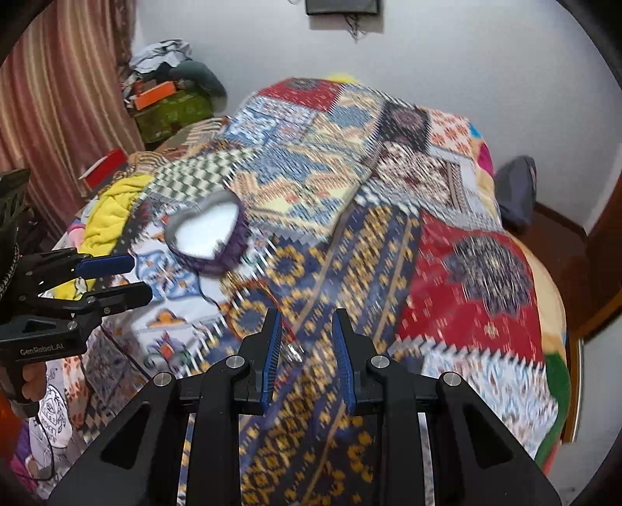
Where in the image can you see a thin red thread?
[292, 350]

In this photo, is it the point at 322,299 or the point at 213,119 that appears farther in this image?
the point at 213,119

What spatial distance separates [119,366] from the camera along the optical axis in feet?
0.563

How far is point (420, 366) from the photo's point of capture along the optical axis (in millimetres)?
145

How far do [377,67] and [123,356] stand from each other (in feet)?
5.038

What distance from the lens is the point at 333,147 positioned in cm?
51.9

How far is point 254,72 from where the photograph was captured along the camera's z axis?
4.055 feet

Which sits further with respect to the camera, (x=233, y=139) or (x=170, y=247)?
(x=233, y=139)

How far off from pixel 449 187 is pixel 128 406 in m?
0.568

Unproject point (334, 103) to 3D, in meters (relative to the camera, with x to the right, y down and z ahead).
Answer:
(0.093, -0.459, 0.607)

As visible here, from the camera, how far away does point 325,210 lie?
0.872ft

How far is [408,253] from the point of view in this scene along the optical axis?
9.16 inches

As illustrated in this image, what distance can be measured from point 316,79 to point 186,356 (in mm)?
846

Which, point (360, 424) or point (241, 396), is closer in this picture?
point (241, 396)

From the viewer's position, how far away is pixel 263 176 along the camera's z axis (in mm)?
313

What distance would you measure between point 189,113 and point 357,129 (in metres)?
1.405

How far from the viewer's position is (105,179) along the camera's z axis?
0.876 meters

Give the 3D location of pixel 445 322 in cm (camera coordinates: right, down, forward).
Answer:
(11.5, 5.2, 16.5)
